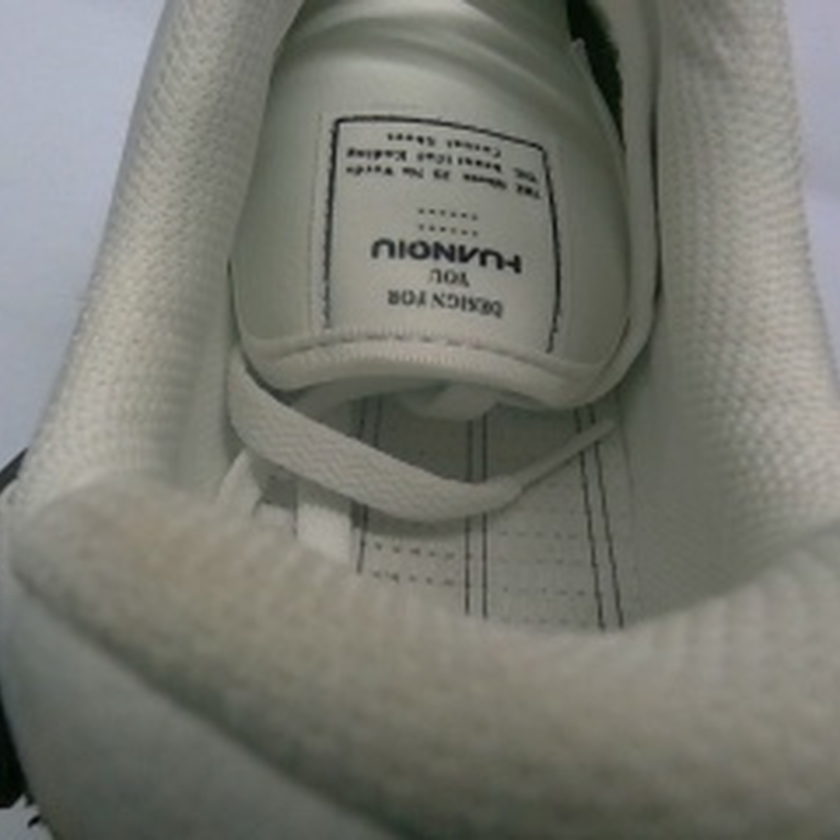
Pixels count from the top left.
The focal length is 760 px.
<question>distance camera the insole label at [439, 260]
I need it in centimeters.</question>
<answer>9.7 cm</answer>
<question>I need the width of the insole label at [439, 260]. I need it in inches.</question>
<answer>1.2 in</answer>
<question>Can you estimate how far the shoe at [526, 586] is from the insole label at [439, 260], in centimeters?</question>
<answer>4.4 cm</answer>
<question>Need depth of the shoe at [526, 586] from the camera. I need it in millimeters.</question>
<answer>100 mm</answer>
